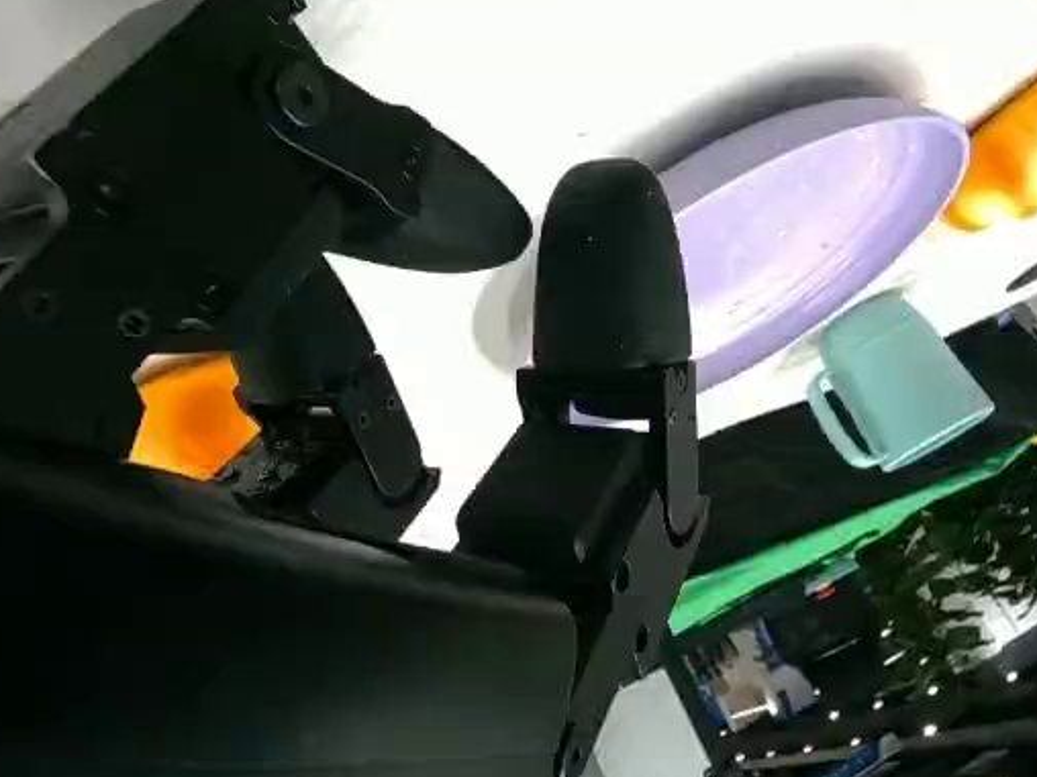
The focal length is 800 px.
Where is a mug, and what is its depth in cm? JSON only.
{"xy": [897, 386], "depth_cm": 48.3}
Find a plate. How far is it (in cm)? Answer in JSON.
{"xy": [815, 225], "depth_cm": 35.0}
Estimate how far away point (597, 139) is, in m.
0.227
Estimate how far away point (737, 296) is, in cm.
37.6
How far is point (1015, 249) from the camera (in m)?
0.568
